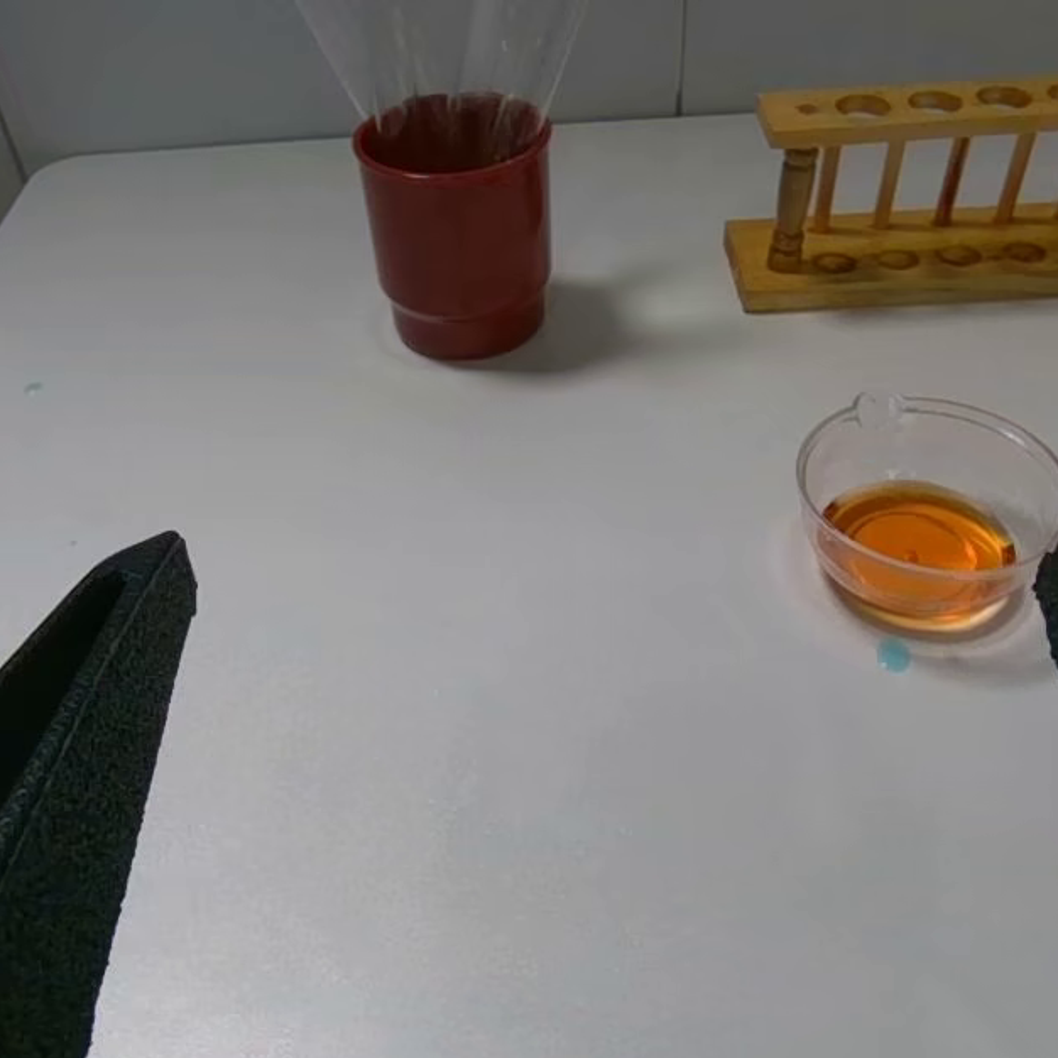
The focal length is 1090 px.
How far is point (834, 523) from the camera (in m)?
0.397
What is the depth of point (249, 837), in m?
0.327
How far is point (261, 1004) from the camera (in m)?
0.292
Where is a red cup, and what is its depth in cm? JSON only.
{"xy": [458, 217], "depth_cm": 43.3}
